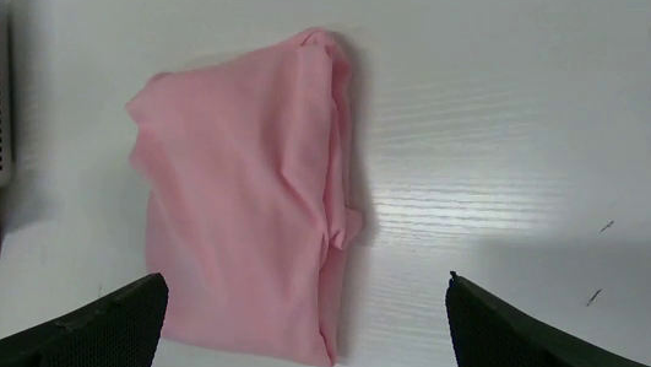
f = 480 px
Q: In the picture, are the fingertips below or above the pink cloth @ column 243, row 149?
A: below
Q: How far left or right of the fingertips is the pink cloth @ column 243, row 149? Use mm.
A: 46 to the left
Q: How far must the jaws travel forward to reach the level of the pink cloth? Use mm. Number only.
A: 149
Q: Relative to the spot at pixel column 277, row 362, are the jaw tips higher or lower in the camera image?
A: higher
